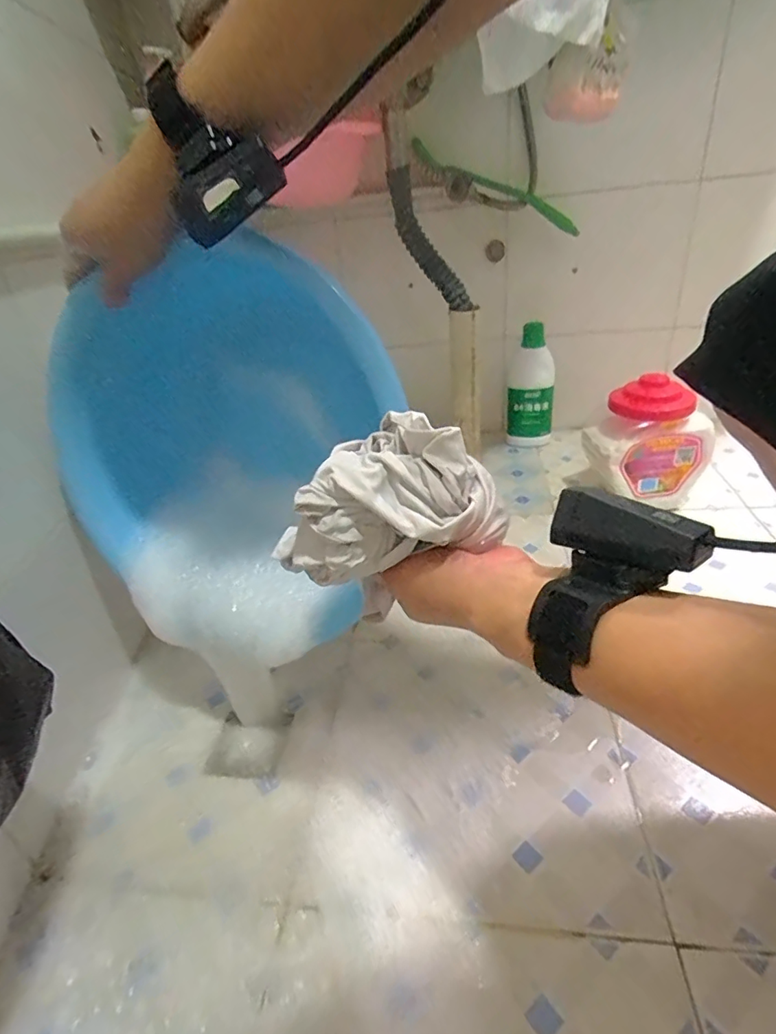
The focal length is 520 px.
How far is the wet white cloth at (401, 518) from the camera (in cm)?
33.3
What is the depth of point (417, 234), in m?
0.77
